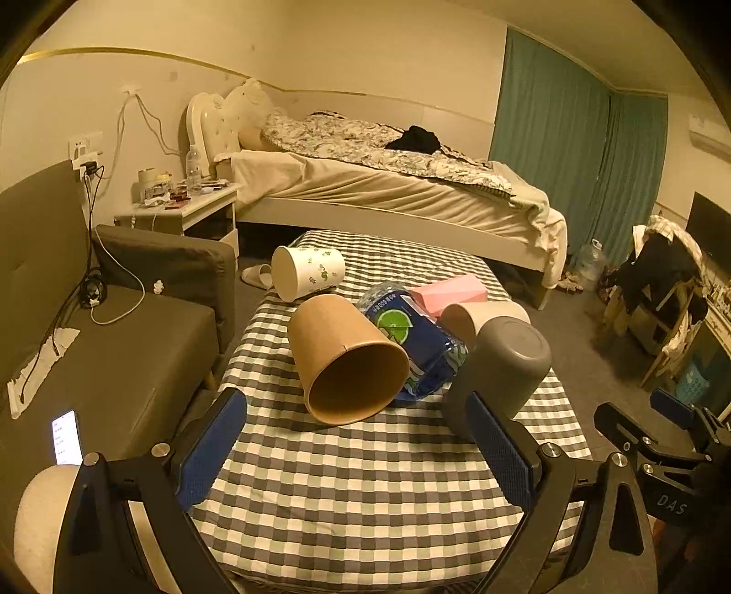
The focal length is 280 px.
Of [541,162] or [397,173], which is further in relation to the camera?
[541,162]

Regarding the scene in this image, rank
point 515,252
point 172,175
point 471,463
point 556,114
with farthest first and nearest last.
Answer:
point 556,114, point 515,252, point 172,175, point 471,463

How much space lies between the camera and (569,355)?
1.158m

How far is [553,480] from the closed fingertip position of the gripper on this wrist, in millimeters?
96

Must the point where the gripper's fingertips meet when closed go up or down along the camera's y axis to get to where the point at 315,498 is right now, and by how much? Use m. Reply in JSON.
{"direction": "down", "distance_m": 0.099}

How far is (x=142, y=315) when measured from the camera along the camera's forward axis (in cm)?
57.2

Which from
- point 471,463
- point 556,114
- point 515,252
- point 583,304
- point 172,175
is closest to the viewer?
point 471,463

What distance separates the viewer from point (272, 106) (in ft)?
5.750

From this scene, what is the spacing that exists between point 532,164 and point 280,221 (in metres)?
2.693

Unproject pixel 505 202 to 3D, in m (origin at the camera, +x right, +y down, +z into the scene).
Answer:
(0.747, -0.549, 1.170)

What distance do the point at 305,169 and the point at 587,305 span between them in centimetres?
225.8

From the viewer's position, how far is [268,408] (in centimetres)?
22.8

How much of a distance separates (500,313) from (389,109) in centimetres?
264.6

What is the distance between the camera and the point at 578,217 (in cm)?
242.9

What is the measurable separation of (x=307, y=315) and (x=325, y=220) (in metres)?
1.142

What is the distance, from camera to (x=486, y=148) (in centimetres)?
221.9

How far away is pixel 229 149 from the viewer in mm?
1282

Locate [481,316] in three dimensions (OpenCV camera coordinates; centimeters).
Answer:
(13.0, 0.3, 26.9)

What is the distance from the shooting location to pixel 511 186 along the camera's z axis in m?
1.114

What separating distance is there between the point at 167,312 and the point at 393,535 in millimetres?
692

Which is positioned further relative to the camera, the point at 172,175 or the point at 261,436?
the point at 172,175

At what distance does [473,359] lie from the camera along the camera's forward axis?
20.3 centimetres

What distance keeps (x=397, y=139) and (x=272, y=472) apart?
1.931 metres

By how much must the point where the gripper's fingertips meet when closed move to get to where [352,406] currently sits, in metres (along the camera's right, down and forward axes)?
(-0.002, 0.048, 0.111)

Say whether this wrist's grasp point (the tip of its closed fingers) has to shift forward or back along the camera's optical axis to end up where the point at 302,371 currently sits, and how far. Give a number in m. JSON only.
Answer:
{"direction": "forward", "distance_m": 0.073}

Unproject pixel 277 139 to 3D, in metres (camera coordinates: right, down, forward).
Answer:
(-0.431, -0.965, 1.309)

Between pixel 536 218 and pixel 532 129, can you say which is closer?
pixel 536 218
